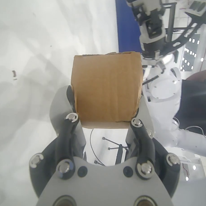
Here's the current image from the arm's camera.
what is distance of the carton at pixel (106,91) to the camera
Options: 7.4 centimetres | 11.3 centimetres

11.3 centimetres

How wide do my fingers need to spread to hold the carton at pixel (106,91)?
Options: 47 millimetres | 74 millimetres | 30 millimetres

74 millimetres

